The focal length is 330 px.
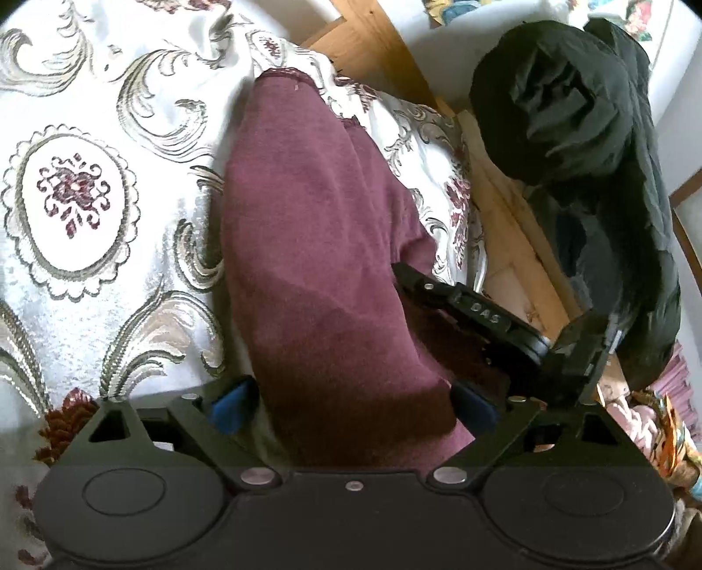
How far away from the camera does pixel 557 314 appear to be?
1.838ft

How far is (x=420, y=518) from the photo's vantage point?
0.048 m

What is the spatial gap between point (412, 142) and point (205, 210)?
0.367 metres

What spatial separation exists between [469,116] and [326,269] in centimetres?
64.5

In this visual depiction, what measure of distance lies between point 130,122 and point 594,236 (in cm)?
62.5

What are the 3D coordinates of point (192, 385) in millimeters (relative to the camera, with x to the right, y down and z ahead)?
(-67, 33, 118)

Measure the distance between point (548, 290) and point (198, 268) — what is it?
615 millimetres

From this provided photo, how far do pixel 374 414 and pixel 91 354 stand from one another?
0.110 m

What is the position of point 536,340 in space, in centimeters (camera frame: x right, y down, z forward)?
(12.5, 2.6, 20.5)

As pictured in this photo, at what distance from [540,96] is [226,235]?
15.86 inches

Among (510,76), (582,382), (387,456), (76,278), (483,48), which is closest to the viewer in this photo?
(76,278)

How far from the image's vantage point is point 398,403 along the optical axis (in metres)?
0.130

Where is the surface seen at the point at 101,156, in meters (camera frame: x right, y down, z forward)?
(-0.111, -0.063, 0.099)

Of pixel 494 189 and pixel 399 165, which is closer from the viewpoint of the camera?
pixel 399 165

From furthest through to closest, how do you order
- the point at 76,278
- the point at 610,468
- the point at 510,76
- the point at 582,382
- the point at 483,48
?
the point at 483,48
the point at 510,76
the point at 582,382
the point at 76,278
the point at 610,468

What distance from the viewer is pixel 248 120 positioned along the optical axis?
0.162 meters

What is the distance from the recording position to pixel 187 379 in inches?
4.61

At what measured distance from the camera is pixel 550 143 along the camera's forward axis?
35.1cm

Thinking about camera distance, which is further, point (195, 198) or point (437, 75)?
point (437, 75)

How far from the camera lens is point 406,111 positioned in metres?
0.439

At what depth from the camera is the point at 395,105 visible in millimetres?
431

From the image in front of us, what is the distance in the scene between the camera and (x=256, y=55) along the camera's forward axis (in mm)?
234

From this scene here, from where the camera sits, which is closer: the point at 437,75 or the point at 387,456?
the point at 387,456
